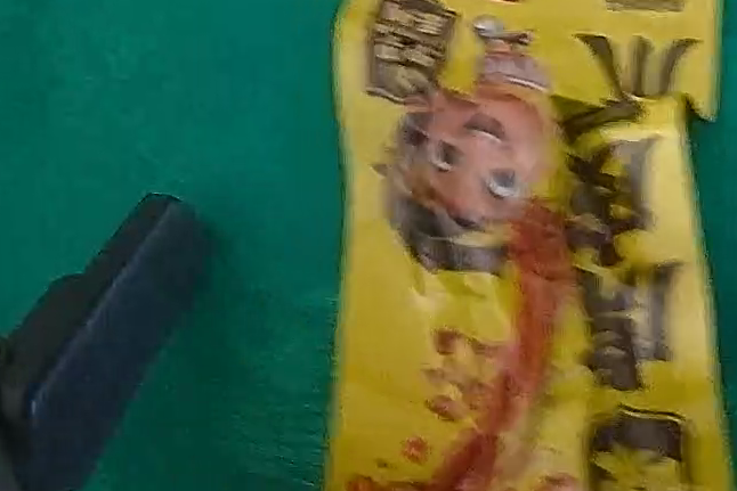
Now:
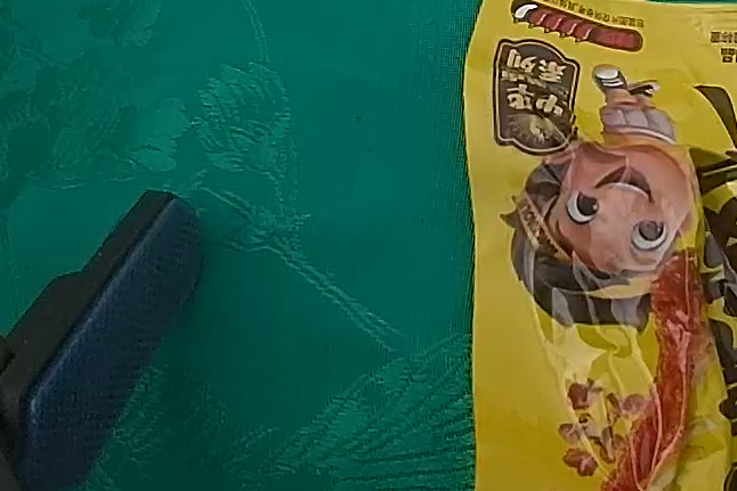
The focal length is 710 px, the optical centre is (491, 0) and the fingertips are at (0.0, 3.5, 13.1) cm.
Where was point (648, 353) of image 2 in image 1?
[507, 300]
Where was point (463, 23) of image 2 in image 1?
out of view
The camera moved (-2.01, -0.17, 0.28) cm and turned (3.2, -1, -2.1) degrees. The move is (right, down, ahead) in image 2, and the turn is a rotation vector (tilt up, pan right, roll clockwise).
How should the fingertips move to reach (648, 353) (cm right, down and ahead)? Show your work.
In image 1: (507, 300)
Lens distortion: too large to triangulate
Estimated depth ≈ 9.1 cm
Right of the camera ≈ 2.3 cm
Down from the camera ≈ 5.1 cm
Offset = (right, down, depth) - fingertips = (2.3, 5.1, 9.1) - (0.0, 3.5, 13.1) = (2.3, 1.6, -4.0) cm
Between the fingers? maybe
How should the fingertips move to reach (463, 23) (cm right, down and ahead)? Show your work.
In image 1: out of view, so can't triangulate
Estimated depth ≈ 13.7 cm
Right of the camera = (x - centre x) · depth / focal length = (463 - 491) · 13.7 / 710 = -0.5 cm
Down from the camera = (y - centre y) · depth / focal length = (23 - 0) · 13.7 / 710 = 0.4 cm
Offset = (right, down, depth) - fingertips = (-0.5, 0.4, 13.7) - (0.0, 3.5, 13.1) = (-0.5, -3.1, 0.6) cm
Between the fingers? no
